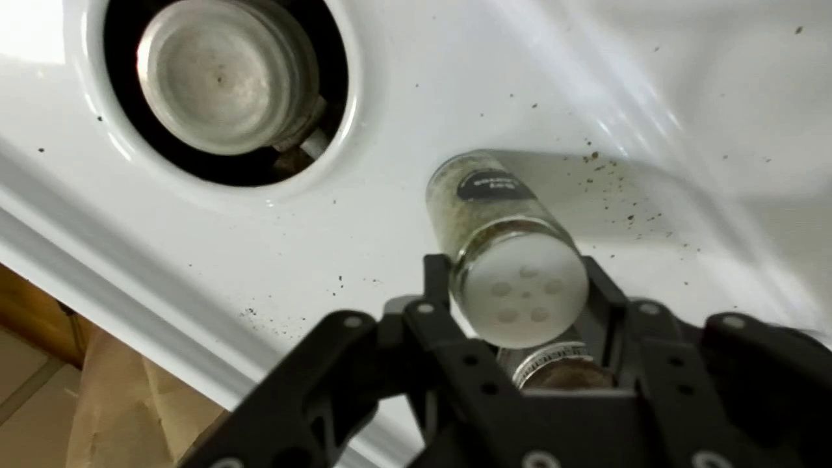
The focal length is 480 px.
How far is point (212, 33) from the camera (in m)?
0.183
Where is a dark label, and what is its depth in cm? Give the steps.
Position in the image: (489, 184)
Opposite edges: (459, 185), (524, 184)
Span in pixels = √((524 - 459)² + (185 - 184)²) = 65 px
True span ≈ 2.5 cm
Distance = focal length · true span / span in pixels = 480 · 2.5 / 65 = 18.5 cm
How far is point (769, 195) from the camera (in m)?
0.204
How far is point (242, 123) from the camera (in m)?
0.196
